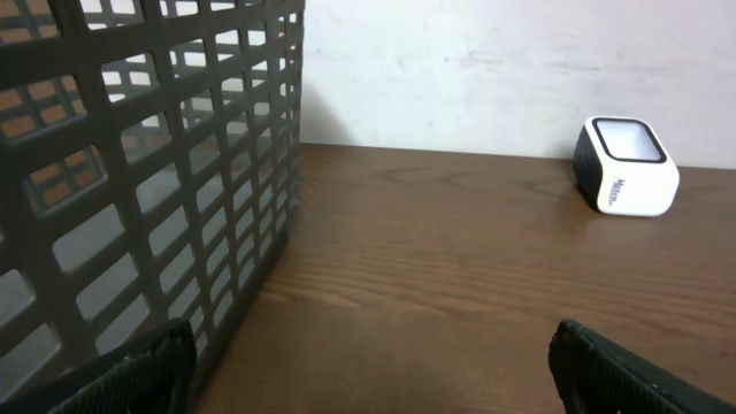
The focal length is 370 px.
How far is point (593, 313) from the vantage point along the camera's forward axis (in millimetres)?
323

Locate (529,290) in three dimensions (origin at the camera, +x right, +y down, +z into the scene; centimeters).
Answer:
(14.8, 7.6, 34.5)

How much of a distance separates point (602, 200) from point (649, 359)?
0.225m

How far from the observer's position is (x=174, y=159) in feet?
0.552

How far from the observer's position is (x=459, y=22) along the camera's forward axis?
1.625 ft

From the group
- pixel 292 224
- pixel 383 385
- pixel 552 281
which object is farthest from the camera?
pixel 292 224

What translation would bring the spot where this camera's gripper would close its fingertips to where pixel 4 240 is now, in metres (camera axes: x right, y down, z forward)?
(-0.100, -0.025, 0.007)

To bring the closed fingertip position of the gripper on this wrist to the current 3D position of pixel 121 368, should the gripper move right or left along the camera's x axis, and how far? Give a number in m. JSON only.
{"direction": "left", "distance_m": 0.047}

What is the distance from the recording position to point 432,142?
0.596 metres

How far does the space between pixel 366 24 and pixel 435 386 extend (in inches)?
18.15

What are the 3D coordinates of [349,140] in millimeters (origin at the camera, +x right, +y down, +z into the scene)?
(-35, -111, 613)

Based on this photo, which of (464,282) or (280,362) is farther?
(464,282)

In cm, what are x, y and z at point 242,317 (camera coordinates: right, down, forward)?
(-10.7, 9.1, 30.9)

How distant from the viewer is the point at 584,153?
0.490m

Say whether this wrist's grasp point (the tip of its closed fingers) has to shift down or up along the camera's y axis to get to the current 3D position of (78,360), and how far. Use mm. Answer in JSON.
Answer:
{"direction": "down", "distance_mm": 21}

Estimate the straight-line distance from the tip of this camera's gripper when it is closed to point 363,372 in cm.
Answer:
19.4

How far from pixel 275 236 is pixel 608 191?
15.54 inches

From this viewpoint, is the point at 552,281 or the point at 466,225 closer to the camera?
the point at 552,281

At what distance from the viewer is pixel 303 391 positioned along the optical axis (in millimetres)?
256

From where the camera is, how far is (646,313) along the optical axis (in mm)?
325

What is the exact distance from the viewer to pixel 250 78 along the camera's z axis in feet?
0.743

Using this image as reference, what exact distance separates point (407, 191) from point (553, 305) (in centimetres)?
23.0

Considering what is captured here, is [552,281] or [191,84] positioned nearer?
[191,84]

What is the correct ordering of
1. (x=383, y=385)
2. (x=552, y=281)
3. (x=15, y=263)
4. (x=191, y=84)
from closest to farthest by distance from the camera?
(x=15, y=263), (x=191, y=84), (x=383, y=385), (x=552, y=281)

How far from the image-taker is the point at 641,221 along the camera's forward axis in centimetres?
45.1

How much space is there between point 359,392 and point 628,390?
0.711 ft
